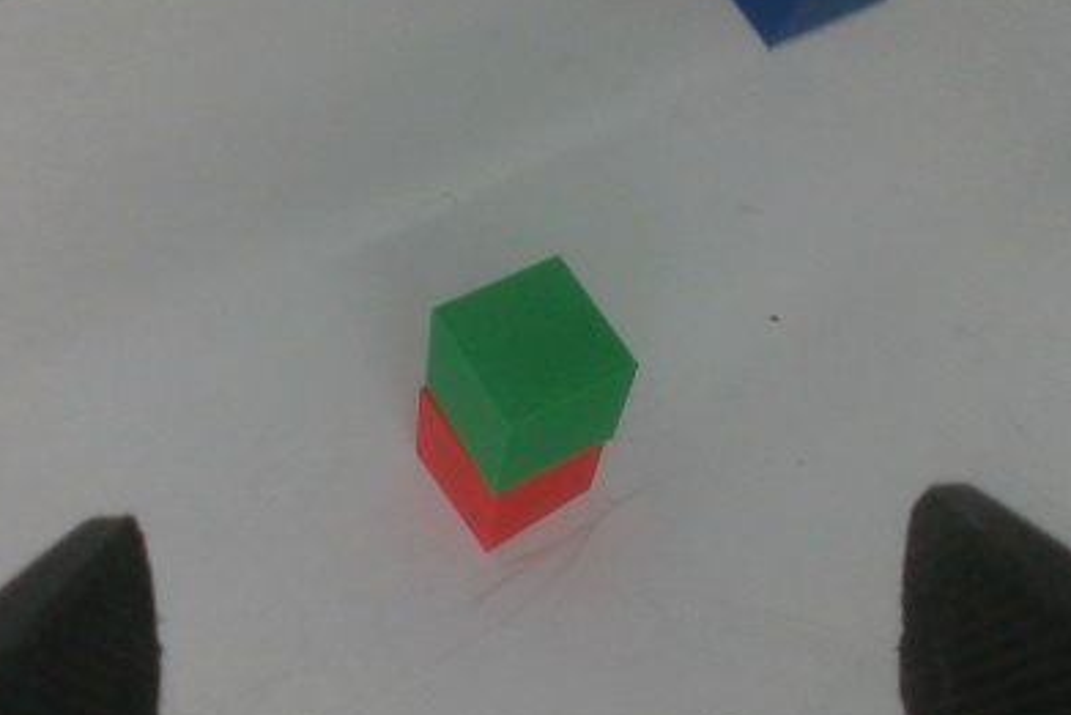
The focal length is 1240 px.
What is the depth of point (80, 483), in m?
0.485
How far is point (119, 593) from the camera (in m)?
0.108
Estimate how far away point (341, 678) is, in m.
0.444
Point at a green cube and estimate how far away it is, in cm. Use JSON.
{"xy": [530, 354], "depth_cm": 39.1}
